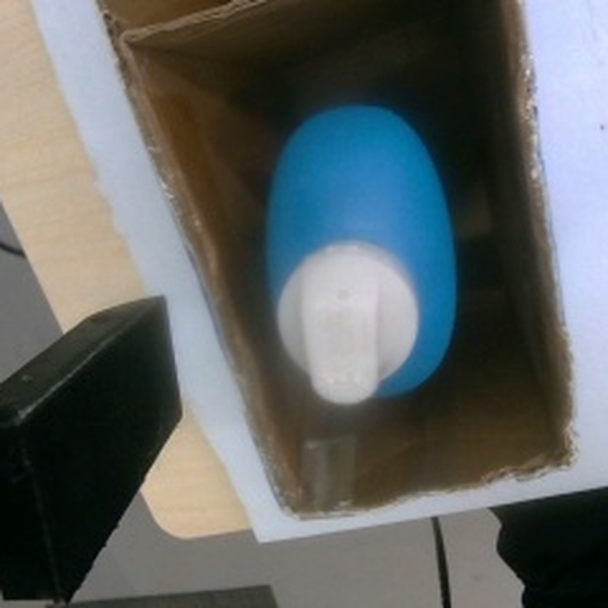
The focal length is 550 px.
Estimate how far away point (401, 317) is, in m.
0.124
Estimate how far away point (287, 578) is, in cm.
128.9
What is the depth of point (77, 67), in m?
0.310
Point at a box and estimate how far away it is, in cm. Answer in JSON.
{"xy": [540, 254], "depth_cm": 15.0}
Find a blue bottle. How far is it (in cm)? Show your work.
Location: (388, 216)
Opposite edges: (268, 265), (451, 242)
Size in the image = sqrt((451 - 268)^2 + (265 - 242)^2) = 184 px
True size ≈ 5.1 cm
Distance = focal length * true size / size in the image = 550 * 5.1 / 184 = 15.2 cm
